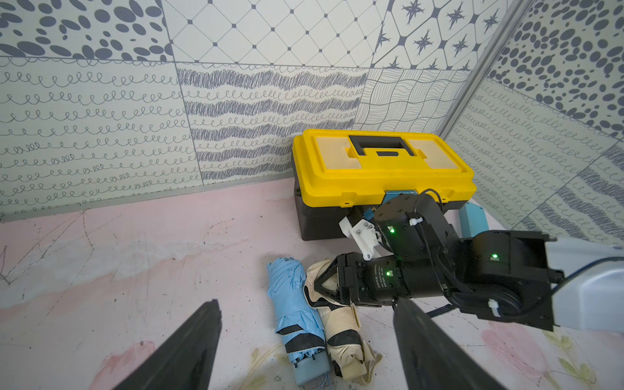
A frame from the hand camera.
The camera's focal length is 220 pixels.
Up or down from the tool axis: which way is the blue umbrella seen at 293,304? down
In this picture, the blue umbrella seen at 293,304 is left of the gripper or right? left
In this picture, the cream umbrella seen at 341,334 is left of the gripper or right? right
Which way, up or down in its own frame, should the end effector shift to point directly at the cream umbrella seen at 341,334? down
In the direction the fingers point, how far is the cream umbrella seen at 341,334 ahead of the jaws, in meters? about 0.134 m
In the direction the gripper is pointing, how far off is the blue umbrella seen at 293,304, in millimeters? about 170 mm
